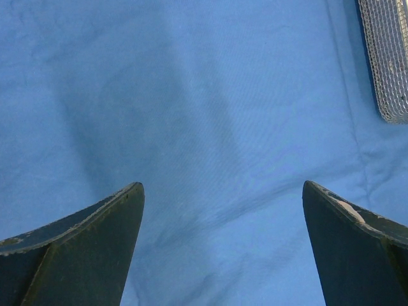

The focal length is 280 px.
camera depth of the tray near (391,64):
0.319 m
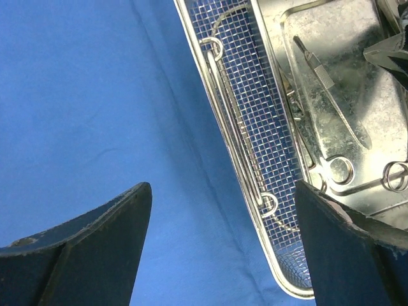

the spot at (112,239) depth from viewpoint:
0.099 m
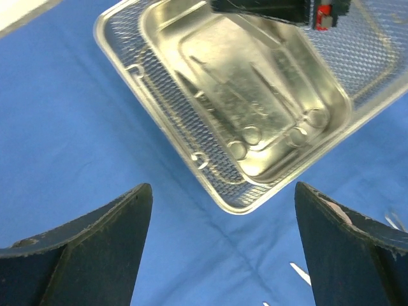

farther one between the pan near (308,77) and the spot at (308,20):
the pan near (308,77)
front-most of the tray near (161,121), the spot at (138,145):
the tray near (161,121)
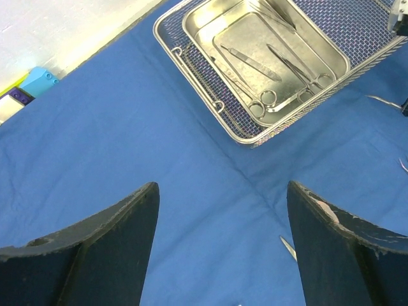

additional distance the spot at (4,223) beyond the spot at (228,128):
0.125 m
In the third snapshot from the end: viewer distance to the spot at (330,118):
0.240 m
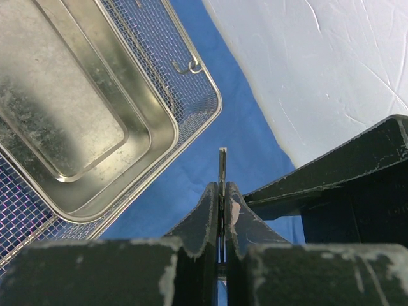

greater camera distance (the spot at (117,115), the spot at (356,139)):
the spot at (117,115)
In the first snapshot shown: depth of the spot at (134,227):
0.135 m
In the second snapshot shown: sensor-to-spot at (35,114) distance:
0.248 m
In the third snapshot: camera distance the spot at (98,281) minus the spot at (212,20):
-0.267 m
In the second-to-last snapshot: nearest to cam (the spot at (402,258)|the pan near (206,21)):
the spot at (402,258)
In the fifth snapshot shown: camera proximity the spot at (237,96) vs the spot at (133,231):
the spot at (133,231)
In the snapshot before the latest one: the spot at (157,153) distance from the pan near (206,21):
0.235 m
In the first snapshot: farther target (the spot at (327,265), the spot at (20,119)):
the spot at (20,119)
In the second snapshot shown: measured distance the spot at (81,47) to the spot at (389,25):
0.275 m
